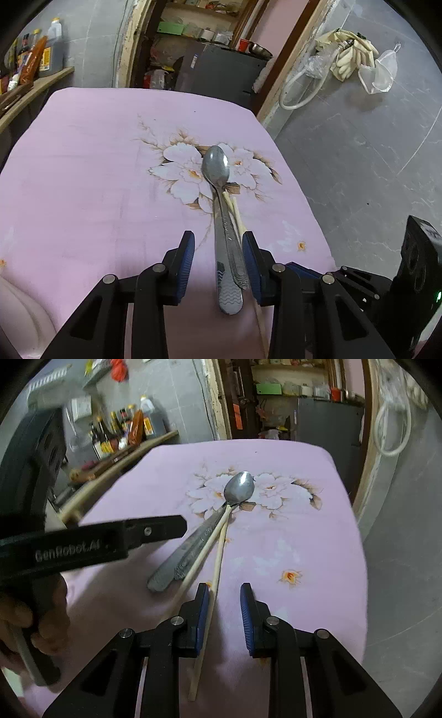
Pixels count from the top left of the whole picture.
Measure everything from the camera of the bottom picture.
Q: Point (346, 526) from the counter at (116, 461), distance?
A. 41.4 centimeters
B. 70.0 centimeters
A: B. 70.0 centimeters
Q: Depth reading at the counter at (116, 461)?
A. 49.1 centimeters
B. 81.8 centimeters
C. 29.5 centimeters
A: A. 49.1 centimeters
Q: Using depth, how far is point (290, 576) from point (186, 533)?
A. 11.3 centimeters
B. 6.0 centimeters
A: A. 11.3 centimeters
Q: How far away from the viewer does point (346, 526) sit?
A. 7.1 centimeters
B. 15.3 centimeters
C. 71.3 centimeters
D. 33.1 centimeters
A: B. 15.3 centimeters
